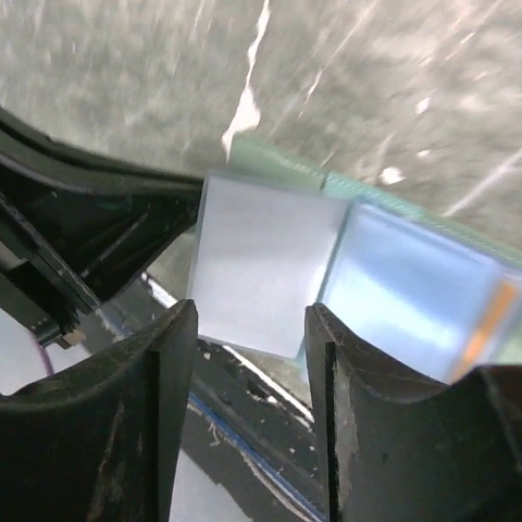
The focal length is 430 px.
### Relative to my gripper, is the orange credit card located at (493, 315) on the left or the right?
Looks like right.

